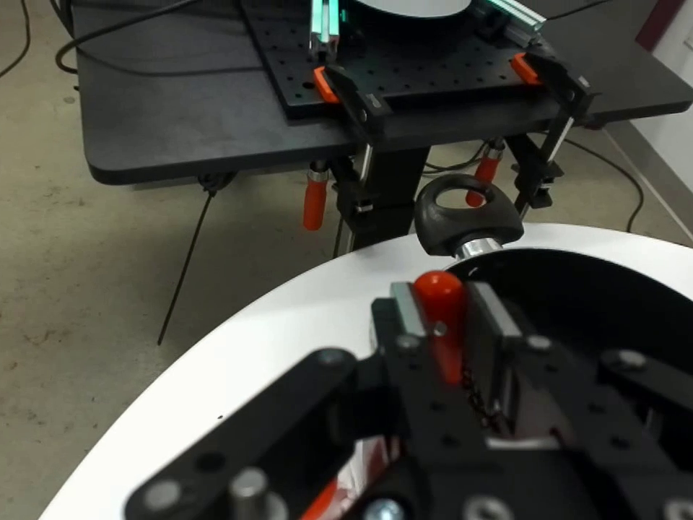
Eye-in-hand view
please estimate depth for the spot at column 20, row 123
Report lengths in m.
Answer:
1.598 meters.
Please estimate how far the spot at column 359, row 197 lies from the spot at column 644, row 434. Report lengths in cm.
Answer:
36.3 centimeters.
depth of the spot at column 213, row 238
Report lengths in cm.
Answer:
140.2 centimeters.
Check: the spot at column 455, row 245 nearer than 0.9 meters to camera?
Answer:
Yes.
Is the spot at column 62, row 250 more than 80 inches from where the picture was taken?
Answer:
No.
